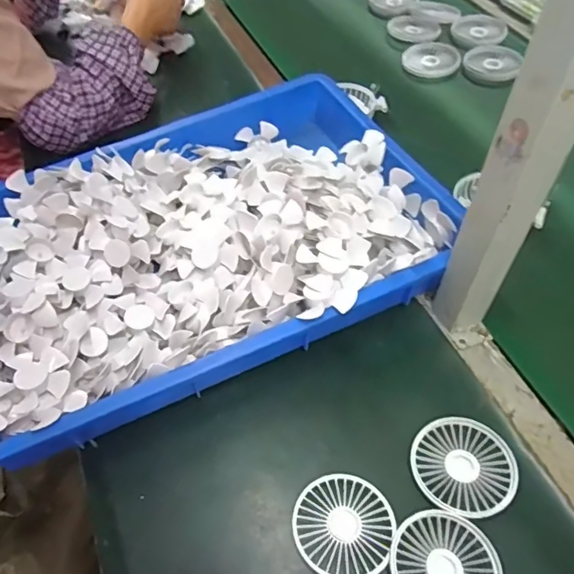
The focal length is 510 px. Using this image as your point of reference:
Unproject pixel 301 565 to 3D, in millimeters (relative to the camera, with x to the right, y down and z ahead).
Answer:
(11, 239, 421)

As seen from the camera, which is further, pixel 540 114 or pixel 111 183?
pixel 111 183

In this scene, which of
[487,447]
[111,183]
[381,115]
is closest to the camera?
[487,447]

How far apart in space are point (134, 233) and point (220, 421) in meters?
0.233

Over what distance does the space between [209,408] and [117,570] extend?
17.0cm

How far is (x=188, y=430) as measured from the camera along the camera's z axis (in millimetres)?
501

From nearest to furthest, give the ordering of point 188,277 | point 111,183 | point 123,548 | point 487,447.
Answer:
point 123,548 → point 487,447 → point 188,277 → point 111,183

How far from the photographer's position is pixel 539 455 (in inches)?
19.03

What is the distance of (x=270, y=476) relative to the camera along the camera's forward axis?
47.3cm

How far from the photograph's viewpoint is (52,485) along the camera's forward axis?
1.020m

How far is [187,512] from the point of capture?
0.459 m

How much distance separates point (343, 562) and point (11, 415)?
0.325 meters

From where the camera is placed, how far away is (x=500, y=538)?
0.436 metres

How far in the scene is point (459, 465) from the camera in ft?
1.558

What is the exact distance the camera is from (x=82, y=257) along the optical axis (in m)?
0.573

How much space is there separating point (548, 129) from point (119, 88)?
2.026ft

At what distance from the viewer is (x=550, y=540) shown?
42.9 cm

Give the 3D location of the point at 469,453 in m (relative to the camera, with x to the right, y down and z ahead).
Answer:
(0.167, 0.157, 0.482)

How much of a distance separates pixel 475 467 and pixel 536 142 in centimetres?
28.1

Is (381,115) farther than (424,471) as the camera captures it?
Yes

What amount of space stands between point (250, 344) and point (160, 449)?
5.54 inches

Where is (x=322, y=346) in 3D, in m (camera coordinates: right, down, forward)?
(0.036, 0.066, 0.555)

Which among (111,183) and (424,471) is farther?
(111,183)
